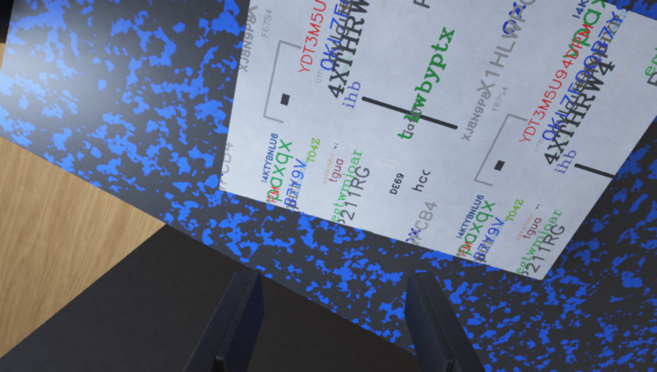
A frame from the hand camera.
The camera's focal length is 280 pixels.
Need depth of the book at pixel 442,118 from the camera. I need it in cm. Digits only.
14.4
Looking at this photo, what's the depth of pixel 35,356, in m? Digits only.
0.371
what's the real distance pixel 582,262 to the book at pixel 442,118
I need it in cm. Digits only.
15.3
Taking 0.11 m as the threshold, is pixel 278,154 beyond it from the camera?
Yes
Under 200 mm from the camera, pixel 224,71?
Yes
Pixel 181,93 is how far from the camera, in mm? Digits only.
163
